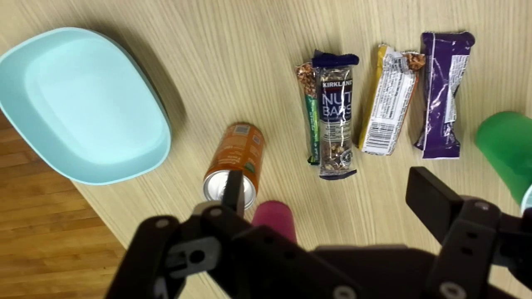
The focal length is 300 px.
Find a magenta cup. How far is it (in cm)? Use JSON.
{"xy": [276, 220], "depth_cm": 40.4}
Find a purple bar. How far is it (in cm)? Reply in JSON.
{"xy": [442, 95], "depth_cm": 32.1}
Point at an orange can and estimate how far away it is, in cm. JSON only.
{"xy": [239, 150], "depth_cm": 32.2}
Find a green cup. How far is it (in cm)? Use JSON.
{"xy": [505, 145], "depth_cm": 31.7}
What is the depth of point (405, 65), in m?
0.321
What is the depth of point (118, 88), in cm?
36.5
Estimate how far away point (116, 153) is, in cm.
41.8
